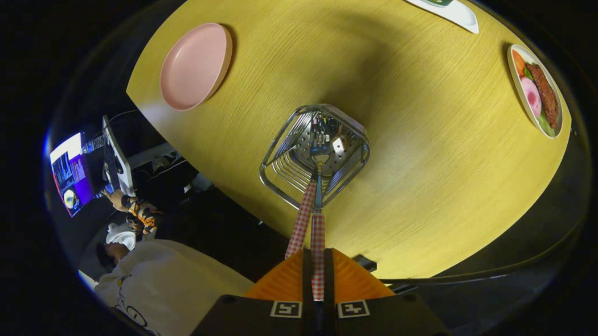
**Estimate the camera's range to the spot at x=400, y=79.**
The depth is 7.2 inches.

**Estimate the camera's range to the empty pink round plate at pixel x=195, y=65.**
The depth is 10.3 inches.

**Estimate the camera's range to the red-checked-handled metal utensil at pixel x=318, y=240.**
The depth is 5.6 inches.

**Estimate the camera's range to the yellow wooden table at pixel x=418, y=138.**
The depth is 8.1 inches.

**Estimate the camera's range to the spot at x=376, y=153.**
The depth is 9.2 inches.

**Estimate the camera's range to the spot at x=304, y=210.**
The depth is 6.4 inches.

